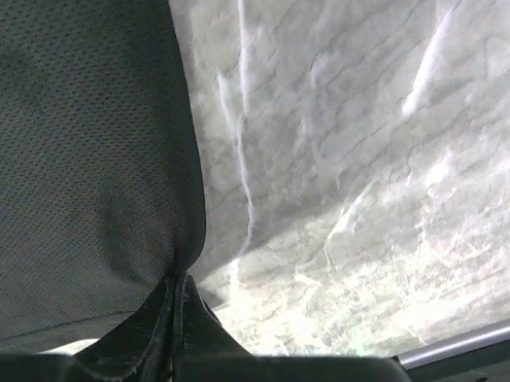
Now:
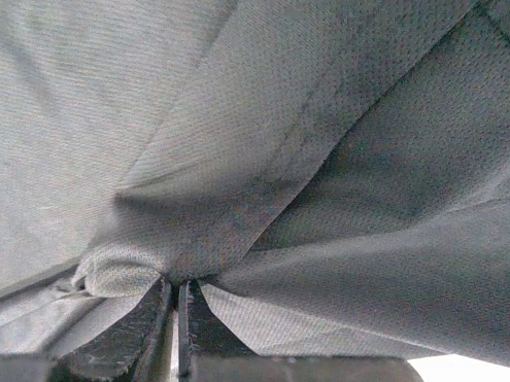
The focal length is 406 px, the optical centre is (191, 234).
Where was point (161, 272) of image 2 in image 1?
moved
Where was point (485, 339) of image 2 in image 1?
out of view
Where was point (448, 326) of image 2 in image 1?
out of view
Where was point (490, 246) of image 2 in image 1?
out of view
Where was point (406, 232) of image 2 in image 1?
out of view
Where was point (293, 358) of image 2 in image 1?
on the gripper
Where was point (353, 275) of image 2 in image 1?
out of view
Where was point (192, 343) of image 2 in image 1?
on the gripper
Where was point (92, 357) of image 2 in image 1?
on the gripper
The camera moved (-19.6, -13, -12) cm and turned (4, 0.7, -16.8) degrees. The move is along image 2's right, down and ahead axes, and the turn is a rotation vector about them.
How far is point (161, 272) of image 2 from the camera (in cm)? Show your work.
Same point in image 1: it moved, so can't triangulate
Estimated depth ≈ 14.6 cm
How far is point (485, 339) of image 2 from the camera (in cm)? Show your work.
Same point in image 1: out of view, so can't triangulate
Estimated depth ≈ 15.1 cm
